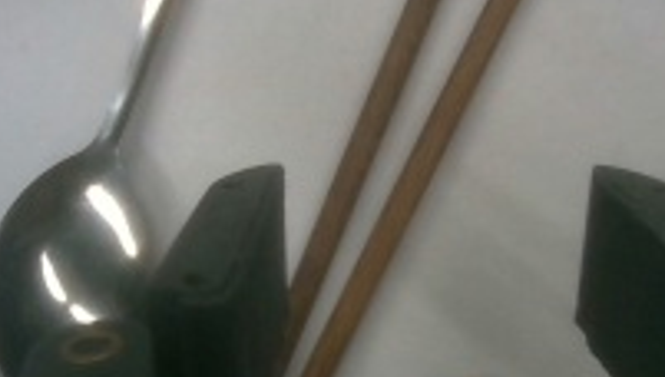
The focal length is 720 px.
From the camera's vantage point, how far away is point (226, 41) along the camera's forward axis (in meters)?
0.159

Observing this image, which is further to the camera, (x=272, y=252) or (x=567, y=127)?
(x=567, y=127)

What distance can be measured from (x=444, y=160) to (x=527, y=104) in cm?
2.0

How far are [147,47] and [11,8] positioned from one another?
0.118 ft

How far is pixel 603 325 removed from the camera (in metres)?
0.092

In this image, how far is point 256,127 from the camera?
0.154m

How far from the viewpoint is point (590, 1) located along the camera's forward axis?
14.7cm

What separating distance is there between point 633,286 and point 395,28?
0.280ft

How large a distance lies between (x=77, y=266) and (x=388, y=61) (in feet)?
0.252

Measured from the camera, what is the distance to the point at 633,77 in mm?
142

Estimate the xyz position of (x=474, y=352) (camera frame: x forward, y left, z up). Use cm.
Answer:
(13.7, -2.7, -3.1)

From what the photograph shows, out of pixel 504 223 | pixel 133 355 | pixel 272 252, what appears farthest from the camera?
pixel 504 223

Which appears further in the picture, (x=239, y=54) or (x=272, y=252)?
(x=239, y=54)

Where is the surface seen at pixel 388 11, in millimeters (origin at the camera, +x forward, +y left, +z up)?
(154, -12, 38)

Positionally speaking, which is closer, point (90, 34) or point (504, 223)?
point (504, 223)

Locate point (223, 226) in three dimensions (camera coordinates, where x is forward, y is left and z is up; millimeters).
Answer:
(84, 12, -4)

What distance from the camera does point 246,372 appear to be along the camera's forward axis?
7.5 centimetres

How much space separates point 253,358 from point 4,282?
9.2 cm

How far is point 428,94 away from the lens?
0.149 meters

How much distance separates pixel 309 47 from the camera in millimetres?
155

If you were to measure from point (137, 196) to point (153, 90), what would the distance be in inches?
0.93

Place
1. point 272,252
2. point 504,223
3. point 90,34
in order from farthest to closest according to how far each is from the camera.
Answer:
point 90,34
point 504,223
point 272,252

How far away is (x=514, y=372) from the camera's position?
5.34 inches
